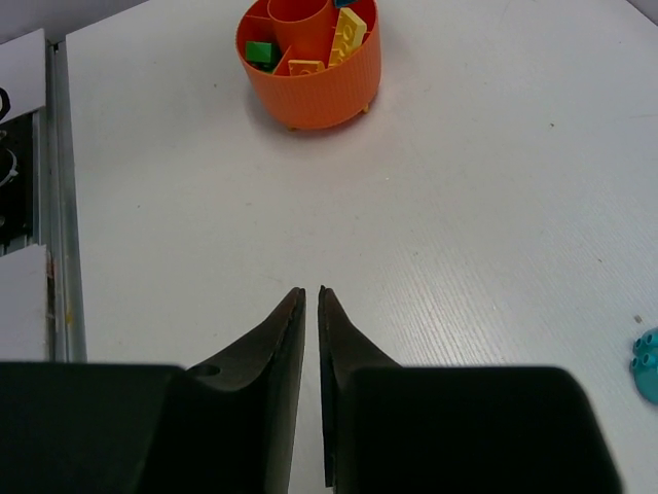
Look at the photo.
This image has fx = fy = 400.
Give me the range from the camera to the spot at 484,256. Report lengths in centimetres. I'd estimate 37 cm.
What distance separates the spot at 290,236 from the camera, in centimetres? Approximately 42 cm.
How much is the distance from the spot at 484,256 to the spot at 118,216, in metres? Just about 0.40 m.
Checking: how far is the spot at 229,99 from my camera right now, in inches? Approximately 20 in.
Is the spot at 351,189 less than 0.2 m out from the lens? no
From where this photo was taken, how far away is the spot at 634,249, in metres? It's roughly 0.35 m from the lens.
